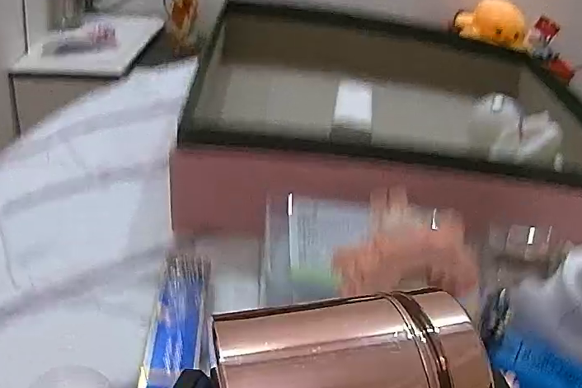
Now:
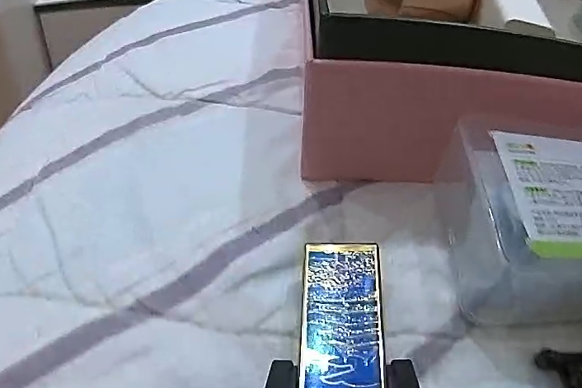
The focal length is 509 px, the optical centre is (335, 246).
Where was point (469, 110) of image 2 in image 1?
[288, 185]
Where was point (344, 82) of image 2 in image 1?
[194, 165]
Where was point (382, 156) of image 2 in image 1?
[223, 216]
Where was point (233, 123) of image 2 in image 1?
[133, 193]
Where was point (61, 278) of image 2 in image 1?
[8, 277]
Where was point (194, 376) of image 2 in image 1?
[79, 337]
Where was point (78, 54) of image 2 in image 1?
[37, 130]
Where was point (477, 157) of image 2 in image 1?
[272, 215]
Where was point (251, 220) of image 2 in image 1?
[131, 253]
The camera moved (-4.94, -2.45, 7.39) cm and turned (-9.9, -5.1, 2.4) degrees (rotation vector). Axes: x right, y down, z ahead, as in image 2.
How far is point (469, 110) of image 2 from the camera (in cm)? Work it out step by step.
Same point in image 1: (288, 185)
Lens distortion: too large to triangulate
Depth by eye ≈ 15.1 cm
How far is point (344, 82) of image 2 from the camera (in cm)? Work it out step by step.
Same point in image 1: (194, 165)
Lens distortion: too large to triangulate
Depth by eye ≈ 14.3 cm
